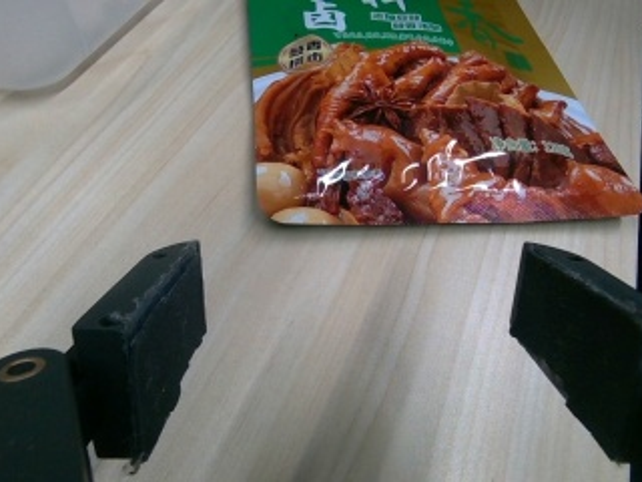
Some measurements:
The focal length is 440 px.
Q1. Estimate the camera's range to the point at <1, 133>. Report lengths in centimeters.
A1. ~17.0 cm.

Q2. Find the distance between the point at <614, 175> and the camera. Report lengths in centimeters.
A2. ~18.9 cm.

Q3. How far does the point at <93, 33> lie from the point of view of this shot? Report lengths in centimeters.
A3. ~20.3 cm.

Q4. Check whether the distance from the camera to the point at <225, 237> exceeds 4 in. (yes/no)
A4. Yes.

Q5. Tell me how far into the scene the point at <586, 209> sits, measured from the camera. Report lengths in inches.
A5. ~7.0 in.

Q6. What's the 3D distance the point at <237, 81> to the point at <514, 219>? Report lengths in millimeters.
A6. ~136 mm.

